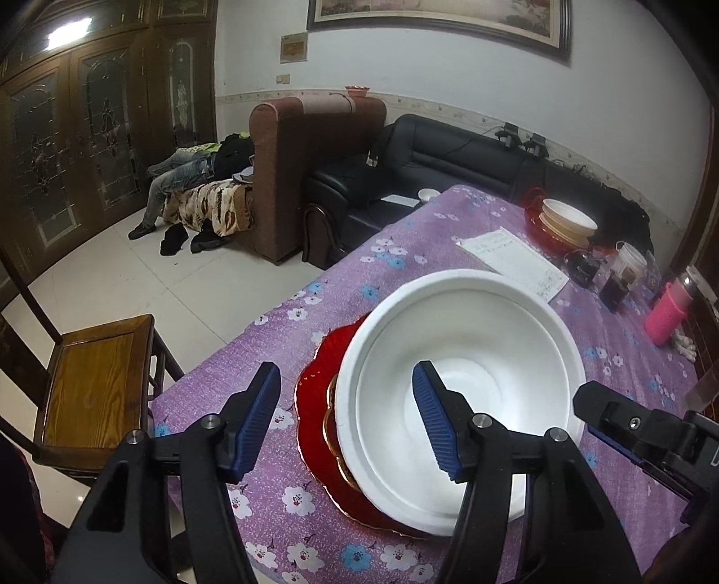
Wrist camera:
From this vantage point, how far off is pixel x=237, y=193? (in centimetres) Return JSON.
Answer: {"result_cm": 137.6}
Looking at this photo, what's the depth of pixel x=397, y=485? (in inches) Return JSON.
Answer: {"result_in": 4.4}
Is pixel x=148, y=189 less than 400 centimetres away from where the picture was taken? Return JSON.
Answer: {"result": true}
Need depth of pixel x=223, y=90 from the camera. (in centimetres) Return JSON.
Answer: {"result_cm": 222.8}
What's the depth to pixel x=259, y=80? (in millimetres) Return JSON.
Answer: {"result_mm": 1971}
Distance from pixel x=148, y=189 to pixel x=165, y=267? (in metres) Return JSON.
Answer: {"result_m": 1.490}
